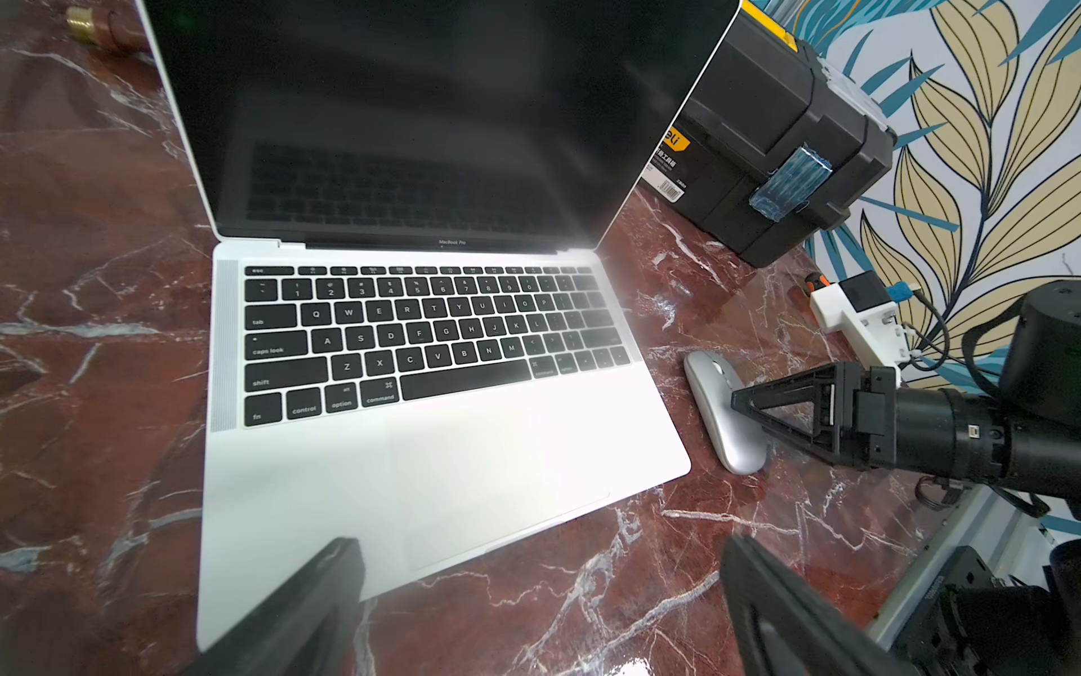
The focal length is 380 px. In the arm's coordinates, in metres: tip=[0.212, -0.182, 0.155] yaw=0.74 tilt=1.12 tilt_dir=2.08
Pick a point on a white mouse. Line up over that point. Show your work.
White mouse: pixel (737, 435)
Spot straight below the gripper: (425, 583)
Offset right in the image ≈ 0.249 m
Offset up in the image ≈ 0.108 m
Image right, in the arm's axes = (cos(yaw), sin(yaw)) = (cos(0.74), sin(0.74)) = (0.738, 0.674)
Image up, in the arm's axes = (-sin(yaw), cos(yaw)) = (-0.674, 0.738)
Move = offset right × image right + offset up × image up = 0.249 × (0.738, 0.674) + 0.108 × (-0.674, 0.738) = (0.111, 0.248) m
New position = tip + move = (0.212, -0.182) + (0.111, 0.248) = (0.323, 0.066) m
Distance to move = √(0.111² + 0.248²) = 0.272 m
Lined up before the move (within 0.02 m)? 0.272 ≥ 0.02, so no
